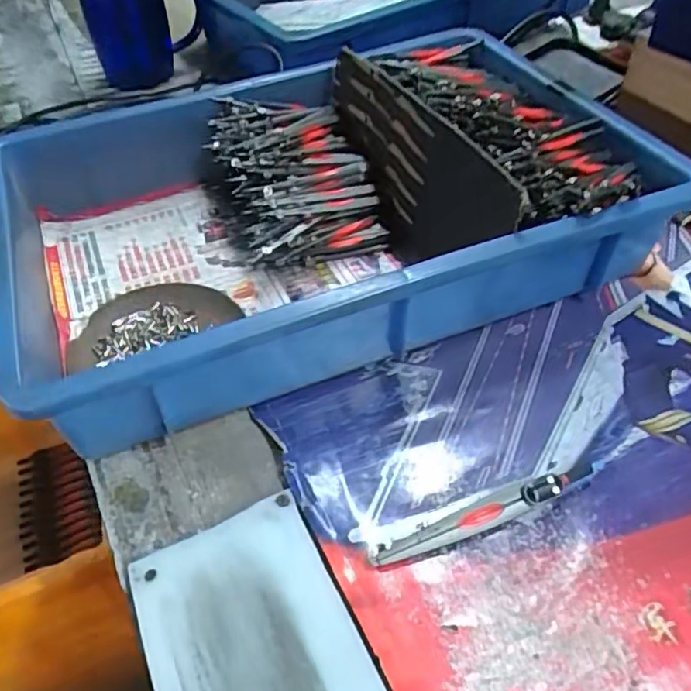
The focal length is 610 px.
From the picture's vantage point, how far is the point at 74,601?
494mm

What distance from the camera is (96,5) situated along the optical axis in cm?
64.3

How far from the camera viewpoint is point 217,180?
0.511 metres

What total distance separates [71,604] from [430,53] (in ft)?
1.870

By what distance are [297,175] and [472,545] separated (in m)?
0.297

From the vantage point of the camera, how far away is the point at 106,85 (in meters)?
0.706

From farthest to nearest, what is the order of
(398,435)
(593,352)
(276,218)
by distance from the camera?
(276,218) → (593,352) → (398,435)

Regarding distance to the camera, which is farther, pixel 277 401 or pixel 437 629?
pixel 277 401

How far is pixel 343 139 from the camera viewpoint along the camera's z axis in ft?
1.694

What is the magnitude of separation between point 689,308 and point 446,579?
10.49 inches

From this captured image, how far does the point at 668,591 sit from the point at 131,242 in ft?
1.407

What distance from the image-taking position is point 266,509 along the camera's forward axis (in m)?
0.324

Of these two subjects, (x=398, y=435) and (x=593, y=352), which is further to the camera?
(x=593, y=352)

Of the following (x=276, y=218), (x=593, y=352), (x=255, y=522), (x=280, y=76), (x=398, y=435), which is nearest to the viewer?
(x=255, y=522)

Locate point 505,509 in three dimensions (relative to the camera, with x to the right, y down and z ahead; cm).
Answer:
(8.4, 8.6, 32.6)

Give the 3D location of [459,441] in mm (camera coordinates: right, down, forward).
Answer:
(67, 57, 364)

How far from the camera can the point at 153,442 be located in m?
0.357

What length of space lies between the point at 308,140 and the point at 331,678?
384mm

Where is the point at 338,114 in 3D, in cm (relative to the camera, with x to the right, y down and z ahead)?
(-0.7, -19.7, 52.6)

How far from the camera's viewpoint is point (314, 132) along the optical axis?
1.646 feet

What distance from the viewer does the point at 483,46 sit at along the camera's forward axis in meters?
0.546

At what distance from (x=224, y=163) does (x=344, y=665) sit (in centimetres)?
38.6

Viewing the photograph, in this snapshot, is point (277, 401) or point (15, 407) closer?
point (15, 407)
